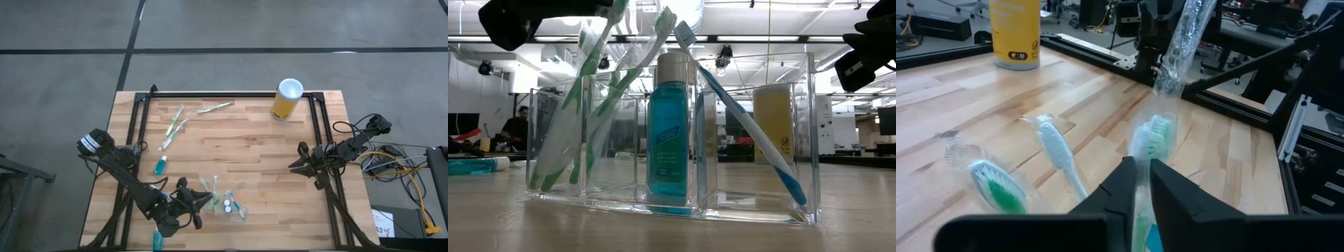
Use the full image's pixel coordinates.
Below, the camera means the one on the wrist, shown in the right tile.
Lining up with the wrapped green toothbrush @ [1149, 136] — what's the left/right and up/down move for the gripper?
Lining up the fingers on the wrapped green toothbrush @ [1149, 136] means moving them 0.005 meters right and 0.007 meters up.
